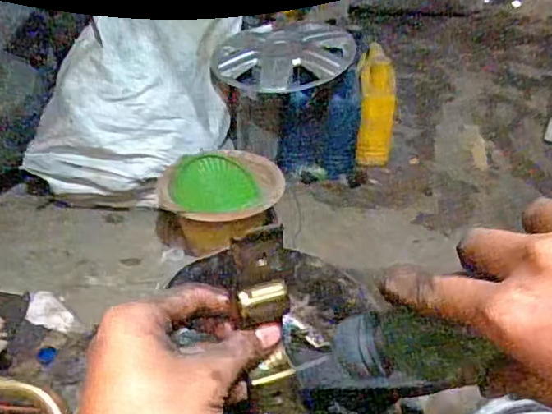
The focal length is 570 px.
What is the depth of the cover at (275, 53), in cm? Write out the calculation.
Opposite edges: (211, 63), (357, 53)
True size: about 36.7 cm
Size in pixels = sqrt((357 - 211)^2 + (63 - 53)^2) = 146 px
Distance from the camera = focal length * true size / size in pixels = 570 * 36.7 / 146 = 143.3 cm
